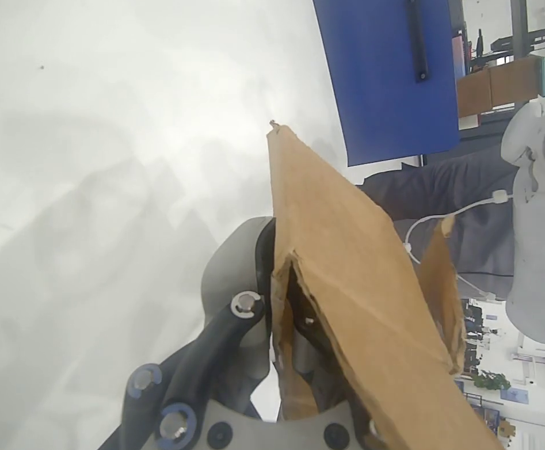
Q1. What's the z-distance of the surface at (226, 10) from the camera?
A1. approximately 30.2 cm

Q2. What's the camera depth reading for the surface at (318, 42)?
A2. approximately 47.5 cm

Q3. Work out how far the surface at (69, 377) is from the surface at (349, 159).
A3. approximately 55.8 cm

